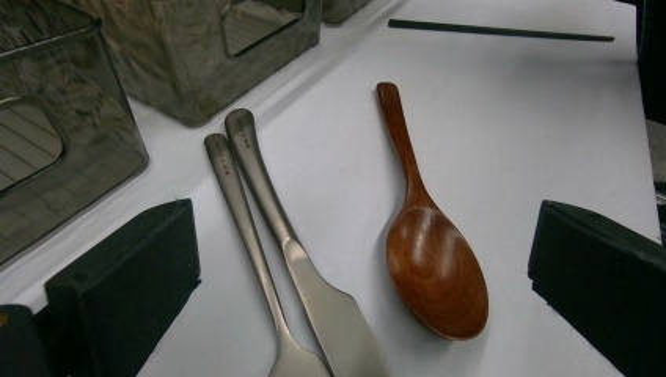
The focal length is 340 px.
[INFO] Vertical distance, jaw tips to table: 5.3 cm
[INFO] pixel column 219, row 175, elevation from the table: 0.0 cm
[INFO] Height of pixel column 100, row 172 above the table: 1.5 cm
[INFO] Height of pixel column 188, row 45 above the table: 5.2 cm
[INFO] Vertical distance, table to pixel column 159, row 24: 6.4 cm
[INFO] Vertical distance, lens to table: 14.3 cm
